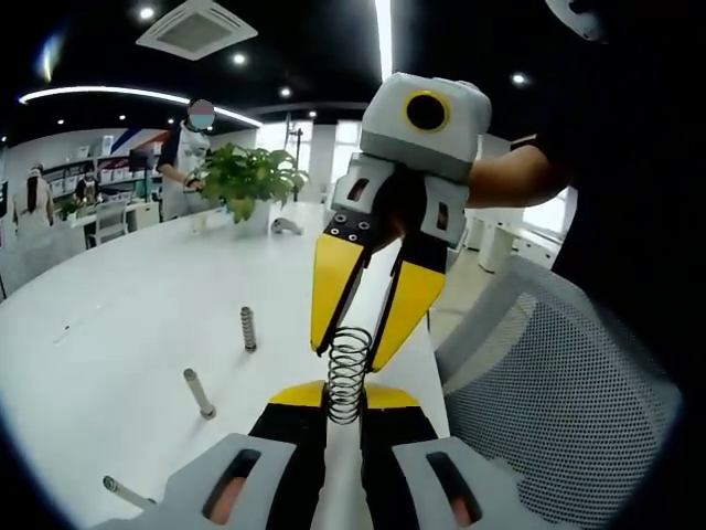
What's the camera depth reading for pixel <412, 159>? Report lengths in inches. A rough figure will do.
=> It's 5 in away.
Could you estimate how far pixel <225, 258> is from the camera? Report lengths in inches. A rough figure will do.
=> I'd estimate 21 in.
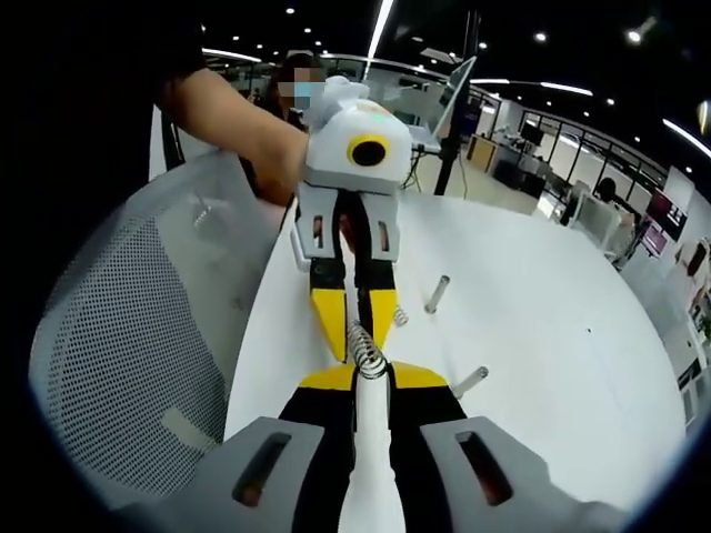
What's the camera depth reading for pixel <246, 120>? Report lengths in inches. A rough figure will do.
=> It's 8 in away.
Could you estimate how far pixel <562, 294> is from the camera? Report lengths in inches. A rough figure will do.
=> I'd estimate 15 in.
